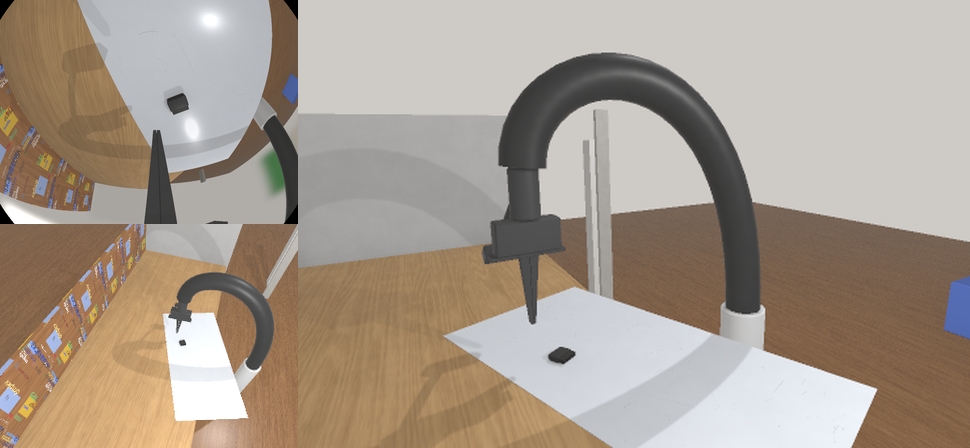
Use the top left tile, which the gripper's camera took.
Measured from the camera, the spot at pixel <160, 114> is 22 cm away.
Relative to the camera, the spot at pixel <116, 121> is deeper than the plug at <177, 103> by 5 cm.
Looking at the spot at pixel <123, 149> and the spot at pixel <192, 96>, what sits nearer the lens is the spot at pixel <192, 96>.
